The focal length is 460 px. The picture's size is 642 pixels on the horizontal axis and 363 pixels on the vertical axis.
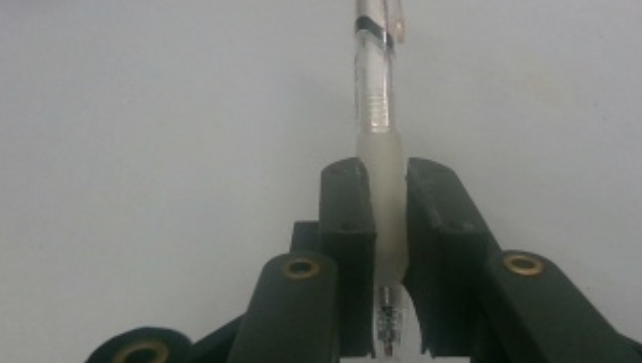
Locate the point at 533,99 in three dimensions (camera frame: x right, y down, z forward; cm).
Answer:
(9.6, -3.7, 20.0)

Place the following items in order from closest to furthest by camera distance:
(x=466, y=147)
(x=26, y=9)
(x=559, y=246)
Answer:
(x=559, y=246)
(x=466, y=147)
(x=26, y=9)

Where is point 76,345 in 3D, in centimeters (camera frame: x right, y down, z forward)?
(-8.1, 5.4, 15.4)

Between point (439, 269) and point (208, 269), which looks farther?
point (208, 269)

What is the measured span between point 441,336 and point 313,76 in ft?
0.541

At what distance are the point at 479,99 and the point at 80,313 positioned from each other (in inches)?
7.09

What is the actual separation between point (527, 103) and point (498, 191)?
52mm

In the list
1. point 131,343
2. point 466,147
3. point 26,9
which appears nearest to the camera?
point 131,343

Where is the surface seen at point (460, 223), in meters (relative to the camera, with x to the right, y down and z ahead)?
(0.025, 0.008, 0.080)

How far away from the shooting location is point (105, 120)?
21.7 centimetres

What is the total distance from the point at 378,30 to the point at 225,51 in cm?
13.5

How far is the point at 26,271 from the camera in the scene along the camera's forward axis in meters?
0.173

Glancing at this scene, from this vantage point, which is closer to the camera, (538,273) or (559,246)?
(538,273)

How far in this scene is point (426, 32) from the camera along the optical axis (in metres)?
0.235

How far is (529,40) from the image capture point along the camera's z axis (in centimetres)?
22.4

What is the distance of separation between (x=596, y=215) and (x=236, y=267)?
0.135m

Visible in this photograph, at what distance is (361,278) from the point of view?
0.079m

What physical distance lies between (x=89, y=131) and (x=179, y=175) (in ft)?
0.177

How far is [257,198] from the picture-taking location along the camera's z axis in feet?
0.599

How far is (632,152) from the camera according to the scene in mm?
178

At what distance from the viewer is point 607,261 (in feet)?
0.500

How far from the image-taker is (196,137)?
0.205 m

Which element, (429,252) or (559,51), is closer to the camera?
(429,252)
